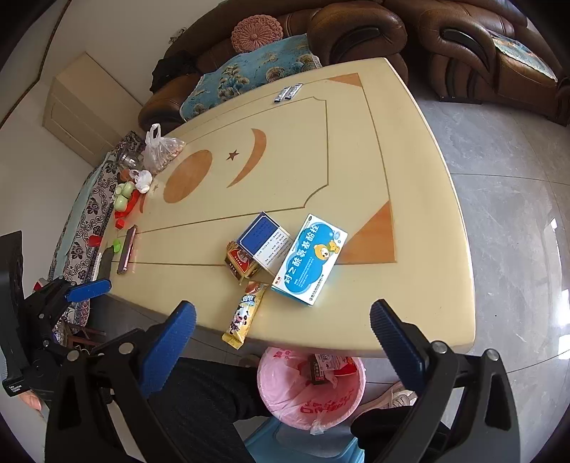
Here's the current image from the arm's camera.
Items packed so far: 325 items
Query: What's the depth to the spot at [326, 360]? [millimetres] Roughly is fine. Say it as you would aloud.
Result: Five hundred seventy-seven millimetres
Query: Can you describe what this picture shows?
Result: A wide view looks down on a cream table with brown shapes on it, holding a few small boxes and packets, with a tub on the floor in front and leather sofas behind.
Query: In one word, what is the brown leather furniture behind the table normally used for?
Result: Sitting
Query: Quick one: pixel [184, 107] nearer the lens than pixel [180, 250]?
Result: No
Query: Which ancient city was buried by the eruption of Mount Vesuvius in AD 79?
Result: Pompeii was buried by the eruption of Mount Vesuvius in AD 79.
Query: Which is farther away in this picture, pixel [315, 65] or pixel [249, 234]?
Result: Pixel [315, 65]
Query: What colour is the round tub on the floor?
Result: The round tub is pink.
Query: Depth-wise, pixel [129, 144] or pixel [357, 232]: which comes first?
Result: Pixel [357, 232]
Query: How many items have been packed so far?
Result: 325 items
